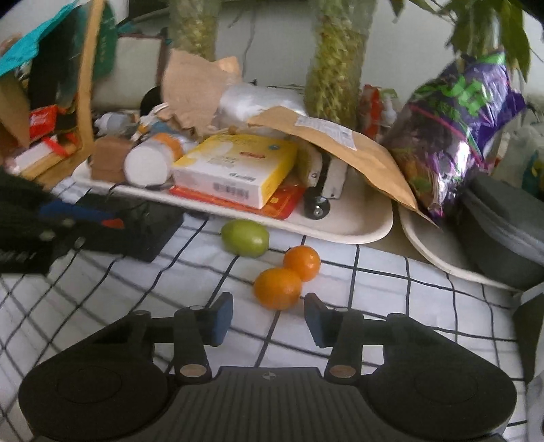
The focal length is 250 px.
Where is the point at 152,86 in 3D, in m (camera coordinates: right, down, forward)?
(-0.399, -0.511, 0.691)

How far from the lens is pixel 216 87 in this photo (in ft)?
0.979

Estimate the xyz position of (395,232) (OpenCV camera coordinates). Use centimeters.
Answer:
(12.2, -0.4, 22.6)

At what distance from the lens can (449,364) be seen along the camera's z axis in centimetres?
4.9

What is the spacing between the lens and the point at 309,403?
46 millimetres

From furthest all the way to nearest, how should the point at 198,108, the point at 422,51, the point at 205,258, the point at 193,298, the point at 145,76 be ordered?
the point at 145,76 > the point at 422,51 > the point at 198,108 > the point at 205,258 > the point at 193,298

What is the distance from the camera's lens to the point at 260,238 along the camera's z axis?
19.3 centimetres

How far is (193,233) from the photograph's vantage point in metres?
0.221

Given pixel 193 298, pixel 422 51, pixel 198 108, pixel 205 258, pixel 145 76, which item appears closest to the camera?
pixel 193 298

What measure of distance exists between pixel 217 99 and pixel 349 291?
282mm

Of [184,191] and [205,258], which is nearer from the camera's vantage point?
[205,258]

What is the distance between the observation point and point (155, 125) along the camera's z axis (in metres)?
0.256

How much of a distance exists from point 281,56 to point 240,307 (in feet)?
2.772

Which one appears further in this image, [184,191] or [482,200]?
[184,191]

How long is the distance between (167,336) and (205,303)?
0.086 metres

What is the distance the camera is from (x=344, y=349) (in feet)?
0.219

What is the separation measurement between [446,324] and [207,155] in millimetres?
279

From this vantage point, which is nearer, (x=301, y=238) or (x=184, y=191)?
(x=301, y=238)

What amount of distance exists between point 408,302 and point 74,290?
0.265 m

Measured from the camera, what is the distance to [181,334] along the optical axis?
7.4 cm

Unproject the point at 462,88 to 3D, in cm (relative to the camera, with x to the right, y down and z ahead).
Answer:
(19.1, -14.7, 16.4)

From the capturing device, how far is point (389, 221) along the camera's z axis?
0.722 ft

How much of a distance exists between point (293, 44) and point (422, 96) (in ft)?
2.194
